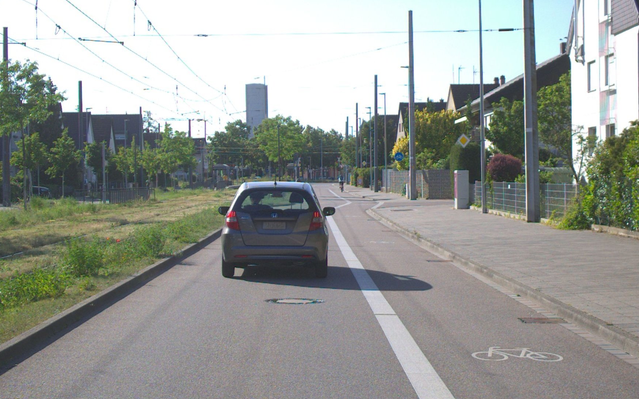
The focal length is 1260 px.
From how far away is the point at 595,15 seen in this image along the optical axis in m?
54.8

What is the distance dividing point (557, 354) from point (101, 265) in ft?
30.4

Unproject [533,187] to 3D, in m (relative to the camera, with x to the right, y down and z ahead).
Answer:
(6.99, -0.37, 41.10)

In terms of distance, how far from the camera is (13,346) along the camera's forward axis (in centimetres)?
1061

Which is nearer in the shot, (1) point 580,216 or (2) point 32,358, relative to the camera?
(2) point 32,358

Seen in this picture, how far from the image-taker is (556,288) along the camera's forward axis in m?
16.9

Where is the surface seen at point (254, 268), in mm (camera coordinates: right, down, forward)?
(-1005, 1052, 19309)

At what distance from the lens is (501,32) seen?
3845 cm

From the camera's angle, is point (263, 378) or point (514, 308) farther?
point (514, 308)

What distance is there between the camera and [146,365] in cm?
1033

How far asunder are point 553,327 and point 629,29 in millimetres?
37268

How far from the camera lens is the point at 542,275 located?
62.9ft

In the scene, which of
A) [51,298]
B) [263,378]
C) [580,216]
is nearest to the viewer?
[263,378]

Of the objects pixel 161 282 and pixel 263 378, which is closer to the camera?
pixel 263 378

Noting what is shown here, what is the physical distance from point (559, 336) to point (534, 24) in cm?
2674

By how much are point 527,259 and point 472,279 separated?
3003mm

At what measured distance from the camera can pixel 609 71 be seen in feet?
171

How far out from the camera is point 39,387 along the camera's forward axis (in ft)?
29.9

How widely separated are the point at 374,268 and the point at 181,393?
44.6ft

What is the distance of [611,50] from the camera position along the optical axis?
5109cm

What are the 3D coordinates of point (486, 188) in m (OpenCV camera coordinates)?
(6.97, -0.45, 52.64)

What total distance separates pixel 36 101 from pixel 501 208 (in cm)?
1855

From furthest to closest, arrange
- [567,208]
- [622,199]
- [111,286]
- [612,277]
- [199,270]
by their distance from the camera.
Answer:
[567,208], [622,199], [199,270], [612,277], [111,286]
